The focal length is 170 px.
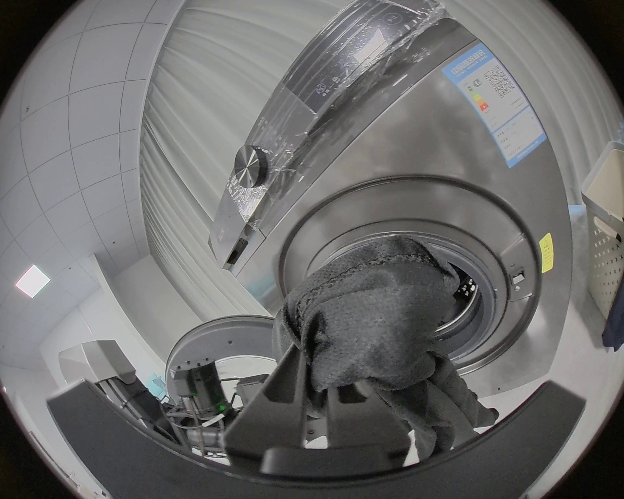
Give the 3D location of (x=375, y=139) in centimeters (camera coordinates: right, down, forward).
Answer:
(6.1, -10.6, 13.9)

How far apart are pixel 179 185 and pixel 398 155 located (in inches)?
66.85

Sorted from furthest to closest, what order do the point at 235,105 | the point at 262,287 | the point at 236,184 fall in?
1. the point at 235,105
2. the point at 262,287
3. the point at 236,184

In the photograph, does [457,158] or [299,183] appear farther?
[299,183]

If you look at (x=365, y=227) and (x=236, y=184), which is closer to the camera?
(x=365, y=227)

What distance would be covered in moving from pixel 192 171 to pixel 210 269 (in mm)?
999

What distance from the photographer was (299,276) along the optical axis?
306 mm

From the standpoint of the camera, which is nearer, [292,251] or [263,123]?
[263,123]

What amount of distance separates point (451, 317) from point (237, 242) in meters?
0.519

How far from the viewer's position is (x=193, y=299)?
2711 mm

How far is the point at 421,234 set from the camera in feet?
0.570

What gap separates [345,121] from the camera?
0.140 meters

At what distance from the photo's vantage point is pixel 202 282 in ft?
6.349

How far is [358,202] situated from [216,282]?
190.7cm

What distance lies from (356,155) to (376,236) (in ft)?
0.317

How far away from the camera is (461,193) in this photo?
13.0 centimetres

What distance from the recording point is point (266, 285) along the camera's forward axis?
359mm

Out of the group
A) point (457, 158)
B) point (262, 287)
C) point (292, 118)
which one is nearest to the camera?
point (457, 158)

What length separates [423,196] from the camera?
6.01 inches

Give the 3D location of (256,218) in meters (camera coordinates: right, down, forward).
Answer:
(-0.088, -0.048, 0.257)

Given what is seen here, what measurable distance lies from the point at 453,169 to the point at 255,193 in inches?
9.43

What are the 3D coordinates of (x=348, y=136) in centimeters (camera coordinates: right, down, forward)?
(3.6, -11.2, 14.8)

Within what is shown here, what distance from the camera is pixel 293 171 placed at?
0.192m
